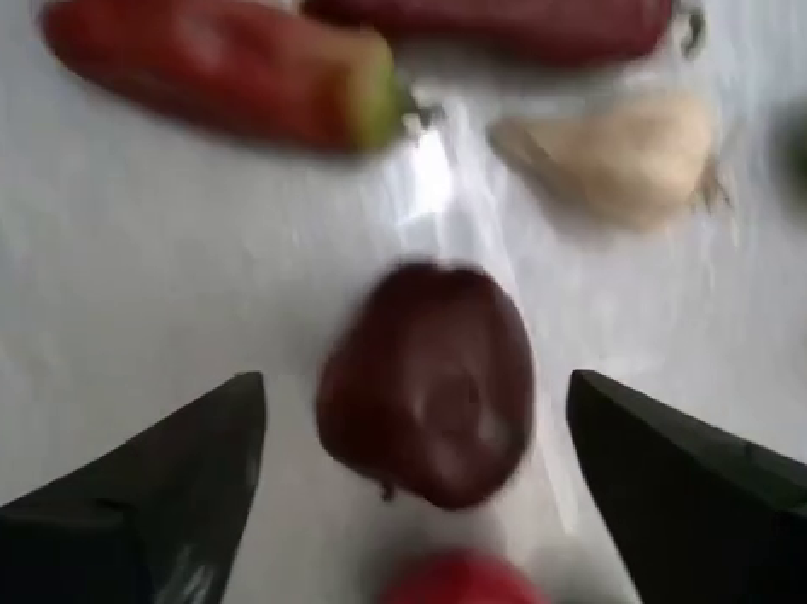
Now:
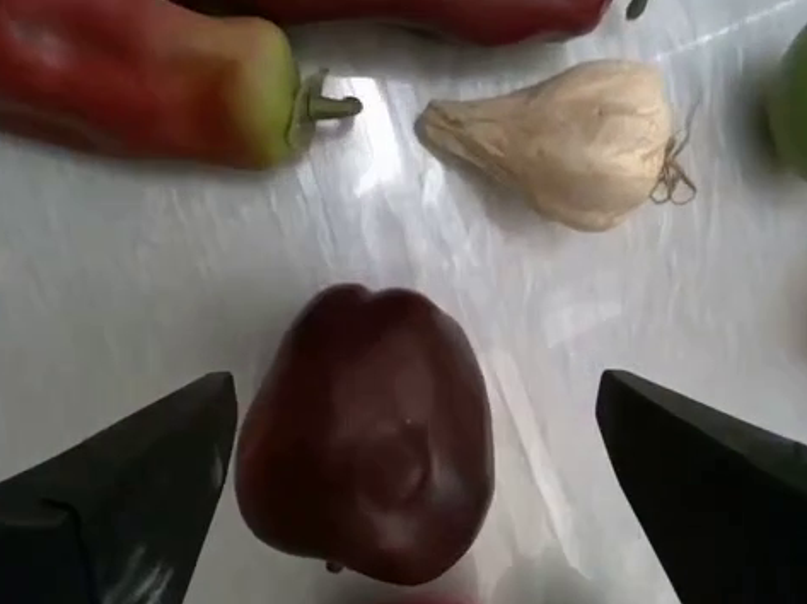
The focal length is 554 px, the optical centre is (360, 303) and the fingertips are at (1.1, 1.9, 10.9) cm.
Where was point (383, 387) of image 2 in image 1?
[447, 343]
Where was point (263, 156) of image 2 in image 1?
[361, 145]
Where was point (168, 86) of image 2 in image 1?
[293, 83]
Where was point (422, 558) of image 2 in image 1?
[464, 486]
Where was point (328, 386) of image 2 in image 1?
[399, 340]
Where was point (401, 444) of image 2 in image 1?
[457, 388]
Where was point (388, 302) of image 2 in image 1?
[455, 275]
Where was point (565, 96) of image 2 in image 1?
[620, 118]
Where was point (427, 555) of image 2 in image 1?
[469, 483]
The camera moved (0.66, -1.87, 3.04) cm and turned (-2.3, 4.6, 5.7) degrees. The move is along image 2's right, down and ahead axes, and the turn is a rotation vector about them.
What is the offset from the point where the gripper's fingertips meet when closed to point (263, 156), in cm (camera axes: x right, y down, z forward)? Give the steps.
Match in image 1: (361, 145)
Lens distortion: small
With the camera's turn undone = (361, 145) rotated by (2.3, -4.6, -5.7) degrees = (299, 123)
Disparity in x = 299 − 263 = 36 px
Pixels from centre = 299 − 360 = -61 px
Depth = (focal length × move right − pixels from centre × move ahead) ÷ disparity = (554 × 0.66 − (-61) × 3.04) ÷ 36 = (365.64 − (-185.44)) ÷ 36 = 551.08 ÷ 36 = 15.3 cm
Right of the camera = (x − centre x) × depth ÷ focal length = (263 − 360) × 15.3 ÷ 554 = -2.7 cm
Down from the camera = (y − centre y) × depth ÷ focal length = (156 − 303) × 15.3 ÷ 554 = -4.1 cm
From the fingertips = (right, down, depth) − fingertips = (-2.7, -4.1, 15.3) − (1.1, 1.9, 10.9) = (-3.8, -6.0, 4.4) cm
Between the fingers? no
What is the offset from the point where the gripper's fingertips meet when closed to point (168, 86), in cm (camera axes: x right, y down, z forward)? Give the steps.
Match in image 1: (293, 83)
Lens distortion: small
With the camera's turn undone = (293, 83) rotated by (2.3, -4.6, -5.7) degrees = (222, 64)
Disparity in x = 222 − 168 = 54 px
Pixels from centre = 222 − 360 = -138 px
Depth = (focal length × move right − pixels from centre × move ahead) ÷ disparity = (554 × 0.66 − (-138) × 3.04) ÷ 54 = (365.64 − (-419.52)) ÷ 54 = 785.16 ÷ 54 = 14.5 cm
Right of the camera = (x − centre x) × depth ÷ focal length = (168 − 360) × 14.5 ÷ 554 = -5.0 cm
Down from the camera = (y − centre y) × depth ÷ focal length = (86 − 303) × 14.5 ÷ 554 = -5.7 cm
From the fingertips = (right, down, depth) − fingertips = (-5.0, -5.7, 14.5) − (1.1, 1.9, 10.9) = (-6.1, -7.6, 3.6) cm
Between the fingers? no
